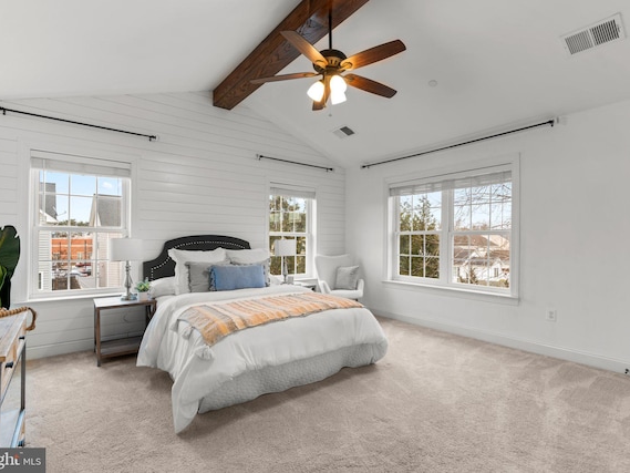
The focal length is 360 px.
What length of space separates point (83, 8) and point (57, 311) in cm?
283

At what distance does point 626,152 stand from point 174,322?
13.7 feet

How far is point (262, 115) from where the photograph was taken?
5.14 meters

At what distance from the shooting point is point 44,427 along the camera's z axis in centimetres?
234

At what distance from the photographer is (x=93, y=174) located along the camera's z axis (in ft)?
13.0

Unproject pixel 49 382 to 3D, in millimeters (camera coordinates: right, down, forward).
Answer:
(-2164, 1192, 3022)

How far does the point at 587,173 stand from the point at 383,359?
264 centimetres

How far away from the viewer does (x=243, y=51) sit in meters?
3.58

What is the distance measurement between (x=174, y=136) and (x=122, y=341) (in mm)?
2378

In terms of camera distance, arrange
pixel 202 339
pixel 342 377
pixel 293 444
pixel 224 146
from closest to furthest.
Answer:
pixel 293 444 < pixel 202 339 < pixel 342 377 < pixel 224 146

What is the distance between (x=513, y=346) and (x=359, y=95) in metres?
3.29

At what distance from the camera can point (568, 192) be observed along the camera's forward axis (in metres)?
3.55

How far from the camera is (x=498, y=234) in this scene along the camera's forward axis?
4217 mm

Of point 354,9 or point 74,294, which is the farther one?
point 74,294

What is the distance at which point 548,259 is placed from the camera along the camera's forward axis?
145 inches

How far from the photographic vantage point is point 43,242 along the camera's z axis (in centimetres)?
378

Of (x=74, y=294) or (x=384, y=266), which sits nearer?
(x=74, y=294)

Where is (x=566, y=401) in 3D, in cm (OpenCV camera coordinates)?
(186, 122, 265)

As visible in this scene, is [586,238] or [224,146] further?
[224,146]

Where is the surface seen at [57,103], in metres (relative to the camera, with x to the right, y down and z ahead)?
(-2.58, -1.33, 3.72)

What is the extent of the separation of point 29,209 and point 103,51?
5.77ft

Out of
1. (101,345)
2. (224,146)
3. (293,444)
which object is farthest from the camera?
(224,146)

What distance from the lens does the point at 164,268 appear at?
427 cm
